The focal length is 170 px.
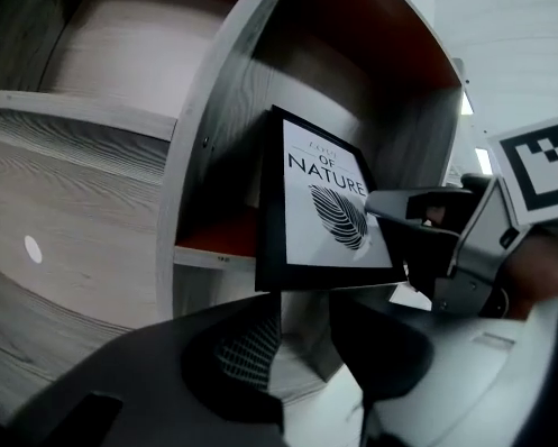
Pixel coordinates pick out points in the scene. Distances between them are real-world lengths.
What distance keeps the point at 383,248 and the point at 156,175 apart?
0.884 ft

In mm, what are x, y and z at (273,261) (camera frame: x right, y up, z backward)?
(-4, -23, -104)

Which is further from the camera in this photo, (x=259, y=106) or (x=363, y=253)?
(x=259, y=106)

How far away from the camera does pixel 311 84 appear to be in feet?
0.623

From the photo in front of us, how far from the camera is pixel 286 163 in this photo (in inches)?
5.76

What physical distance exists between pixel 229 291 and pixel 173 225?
0.227 m

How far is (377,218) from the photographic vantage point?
0.171 m

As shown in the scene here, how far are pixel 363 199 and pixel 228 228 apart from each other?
5.67 inches

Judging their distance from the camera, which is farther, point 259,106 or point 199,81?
point 259,106

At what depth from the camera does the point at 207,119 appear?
0.086 metres

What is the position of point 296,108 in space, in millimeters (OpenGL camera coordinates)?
(21, 155, -198)

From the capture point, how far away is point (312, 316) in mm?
346

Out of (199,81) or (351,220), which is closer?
(199,81)

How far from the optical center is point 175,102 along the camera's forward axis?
161mm

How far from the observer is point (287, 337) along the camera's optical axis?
0.367 meters

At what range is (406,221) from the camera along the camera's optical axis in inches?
4.53

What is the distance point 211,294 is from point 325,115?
334 millimetres

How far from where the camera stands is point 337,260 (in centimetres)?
11.6

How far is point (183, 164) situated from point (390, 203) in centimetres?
16.0

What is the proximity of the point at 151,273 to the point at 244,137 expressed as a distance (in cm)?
23.3

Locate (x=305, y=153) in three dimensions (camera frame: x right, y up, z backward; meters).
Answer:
(0.027, 0.073, -0.165)

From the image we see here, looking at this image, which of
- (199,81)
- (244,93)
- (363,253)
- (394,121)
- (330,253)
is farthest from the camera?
(394,121)

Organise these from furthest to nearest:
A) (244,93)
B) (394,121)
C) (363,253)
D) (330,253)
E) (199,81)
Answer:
(394,121) → (244,93) → (363,253) → (330,253) → (199,81)
